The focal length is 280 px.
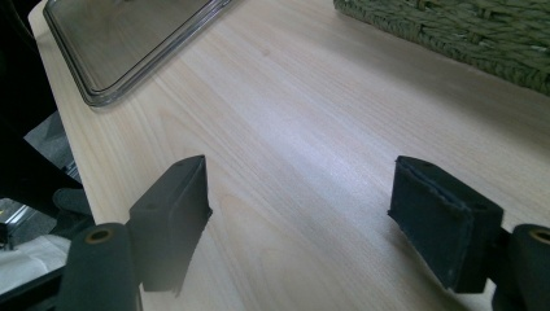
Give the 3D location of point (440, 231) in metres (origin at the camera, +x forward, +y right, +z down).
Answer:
(0.070, 0.042, 0.019)

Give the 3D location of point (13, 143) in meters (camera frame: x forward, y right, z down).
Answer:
(0.348, -0.325, -0.014)

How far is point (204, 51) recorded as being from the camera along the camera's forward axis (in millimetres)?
213

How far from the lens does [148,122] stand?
19.7 centimetres

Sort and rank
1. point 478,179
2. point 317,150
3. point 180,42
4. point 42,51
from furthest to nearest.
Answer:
point 42,51
point 180,42
point 317,150
point 478,179

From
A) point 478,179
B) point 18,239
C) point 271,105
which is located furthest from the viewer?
point 18,239

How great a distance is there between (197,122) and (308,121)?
73 mm

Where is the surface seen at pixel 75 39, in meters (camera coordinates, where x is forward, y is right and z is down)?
(0.299, -0.213, -0.123)

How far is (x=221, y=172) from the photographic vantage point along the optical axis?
156 millimetres

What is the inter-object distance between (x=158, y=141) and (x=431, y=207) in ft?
0.54

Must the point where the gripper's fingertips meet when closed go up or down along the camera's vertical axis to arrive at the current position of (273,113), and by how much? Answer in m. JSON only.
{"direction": "up", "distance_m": 0.030}

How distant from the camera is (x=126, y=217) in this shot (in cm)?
16.5

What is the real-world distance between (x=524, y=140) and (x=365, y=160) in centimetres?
6.1

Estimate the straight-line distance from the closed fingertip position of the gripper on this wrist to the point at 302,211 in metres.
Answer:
0.03

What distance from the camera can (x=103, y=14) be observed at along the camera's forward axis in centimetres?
30.4

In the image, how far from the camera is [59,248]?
22.9cm

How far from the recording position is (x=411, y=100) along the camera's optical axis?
13.6 centimetres

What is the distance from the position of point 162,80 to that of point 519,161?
0.22 metres

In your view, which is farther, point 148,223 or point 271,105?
point 271,105

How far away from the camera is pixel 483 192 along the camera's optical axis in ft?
0.35

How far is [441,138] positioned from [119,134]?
0.660 ft

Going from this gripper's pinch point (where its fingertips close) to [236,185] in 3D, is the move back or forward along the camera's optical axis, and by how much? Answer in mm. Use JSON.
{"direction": "forward", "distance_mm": 36}

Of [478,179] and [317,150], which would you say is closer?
[478,179]

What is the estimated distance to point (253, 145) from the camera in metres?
0.16

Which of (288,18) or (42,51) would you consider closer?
(288,18)

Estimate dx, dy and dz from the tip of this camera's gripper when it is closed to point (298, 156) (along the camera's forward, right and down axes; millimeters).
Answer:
(31, 4, -6)

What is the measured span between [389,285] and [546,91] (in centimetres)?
10.1
